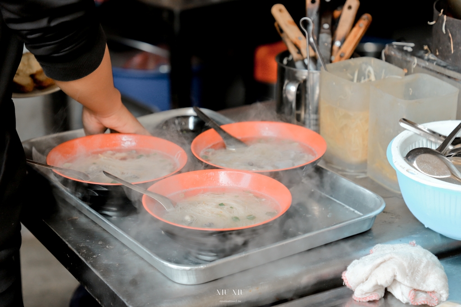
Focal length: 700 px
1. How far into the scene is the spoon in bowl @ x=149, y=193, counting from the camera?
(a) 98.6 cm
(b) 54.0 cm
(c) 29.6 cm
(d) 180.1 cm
a
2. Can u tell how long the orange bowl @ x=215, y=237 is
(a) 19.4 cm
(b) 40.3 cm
a
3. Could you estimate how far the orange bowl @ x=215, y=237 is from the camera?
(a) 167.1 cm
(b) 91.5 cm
b
